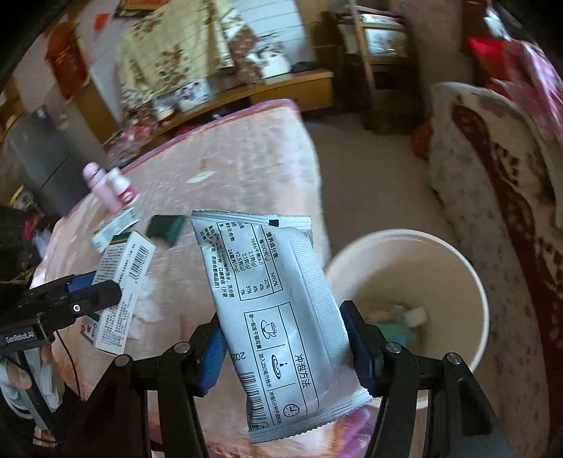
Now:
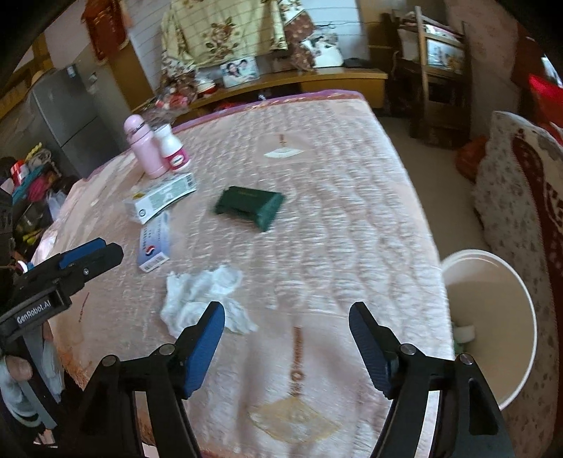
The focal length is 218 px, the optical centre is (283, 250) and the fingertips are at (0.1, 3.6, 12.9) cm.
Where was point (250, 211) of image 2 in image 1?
[162, 233]
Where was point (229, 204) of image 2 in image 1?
[151, 230]
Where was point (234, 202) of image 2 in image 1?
[156, 228]
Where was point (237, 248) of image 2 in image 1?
[157, 262]
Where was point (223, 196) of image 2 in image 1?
[151, 223]
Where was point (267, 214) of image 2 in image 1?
[174, 233]
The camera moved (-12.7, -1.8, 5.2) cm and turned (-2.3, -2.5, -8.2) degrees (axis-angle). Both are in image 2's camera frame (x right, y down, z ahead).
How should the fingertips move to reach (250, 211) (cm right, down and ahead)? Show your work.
Match in image 1: (162, 233)
Lens distortion: too large to triangulate
Estimated depth ~ 25.0 cm
Right of the camera = (x - centre x) * depth / focal length = (250 - 283) * 25.0 / 218 = -3.8 cm
Down from the camera = (y - centre y) * depth / focal length = (211 - 250) * 25.0 / 218 = -4.5 cm
Offset = (right, down, depth) - fingertips = (-3.8, -4.5, 25.0) - (0.1, 3.6, 12.9) = (-3.9, -8.1, 12.1) cm
Between the fingers? no
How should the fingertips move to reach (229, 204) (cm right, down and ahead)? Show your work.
Match in image 1: (151, 230)
Lens distortion: too large to triangulate
Estimated depth ~ 26.7 cm
Right of the camera ~ -6.9 cm
Down from the camera ~ -5.8 cm
Offset = (right, down, depth) - fingertips = (-6.9, -5.8, 26.7) - (0.1, 3.6, 12.9) = (-7.0, -9.4, 13.8) cm
Between the fingers? no
